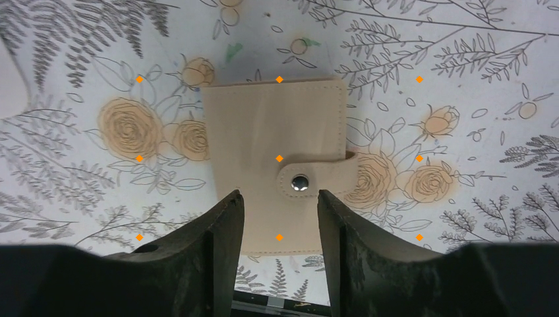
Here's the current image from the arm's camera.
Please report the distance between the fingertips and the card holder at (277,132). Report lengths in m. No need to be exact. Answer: 0.03 m.
